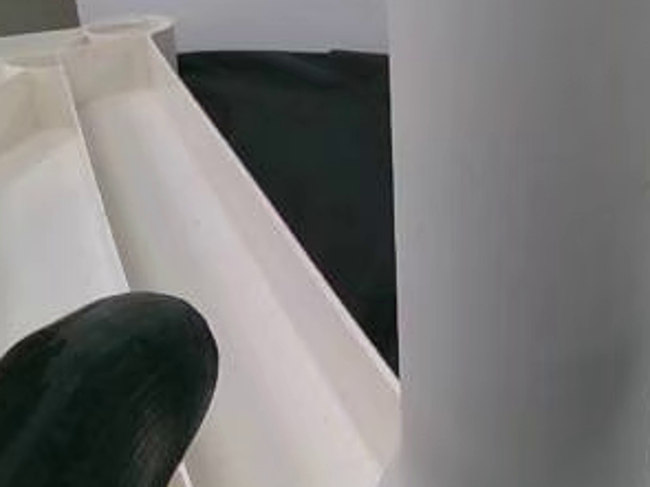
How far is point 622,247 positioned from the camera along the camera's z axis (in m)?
0.09

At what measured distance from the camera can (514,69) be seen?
0.09 m

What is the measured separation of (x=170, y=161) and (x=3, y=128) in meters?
0.10

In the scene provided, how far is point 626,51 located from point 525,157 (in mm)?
14

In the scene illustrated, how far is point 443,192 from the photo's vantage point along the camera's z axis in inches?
3.69

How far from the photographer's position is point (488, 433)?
0.10m

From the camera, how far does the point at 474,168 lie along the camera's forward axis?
0.296 feet

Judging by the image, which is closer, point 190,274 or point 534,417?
point 534,417

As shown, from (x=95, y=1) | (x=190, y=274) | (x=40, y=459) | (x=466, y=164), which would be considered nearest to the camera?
(x=40, y=459)

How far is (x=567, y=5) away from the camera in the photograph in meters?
0.08

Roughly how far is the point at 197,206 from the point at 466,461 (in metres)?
0.28

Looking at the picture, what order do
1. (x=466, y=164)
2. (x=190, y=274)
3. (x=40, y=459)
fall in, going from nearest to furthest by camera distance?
1. (x=40, y=459)
2. (x=466, y=164)
3. (x=190, y=274)

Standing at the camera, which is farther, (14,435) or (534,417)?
(534,417)

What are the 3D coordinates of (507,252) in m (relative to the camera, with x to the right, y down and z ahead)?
(0.019, 0.001, 0.092)

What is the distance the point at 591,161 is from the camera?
8.8 cm

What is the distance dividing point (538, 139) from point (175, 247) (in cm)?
26.2

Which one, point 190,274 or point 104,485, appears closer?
point 104,485

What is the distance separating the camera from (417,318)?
10.3 cm

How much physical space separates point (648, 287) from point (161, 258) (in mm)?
250

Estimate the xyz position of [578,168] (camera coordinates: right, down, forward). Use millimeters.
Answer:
(25, -8, 88)

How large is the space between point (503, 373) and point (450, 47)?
0.118ft

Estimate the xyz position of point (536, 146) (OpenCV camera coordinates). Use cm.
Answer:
(2.1, -1.0, 8.7)

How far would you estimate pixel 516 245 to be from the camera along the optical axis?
92 mm
